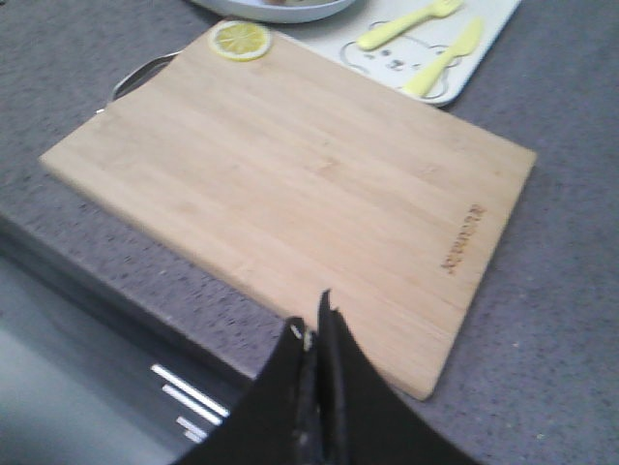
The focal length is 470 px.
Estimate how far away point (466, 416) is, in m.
0.30
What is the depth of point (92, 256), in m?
0.34
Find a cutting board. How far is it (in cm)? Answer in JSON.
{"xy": [289, 184], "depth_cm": 37.0}
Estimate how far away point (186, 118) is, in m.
0.40
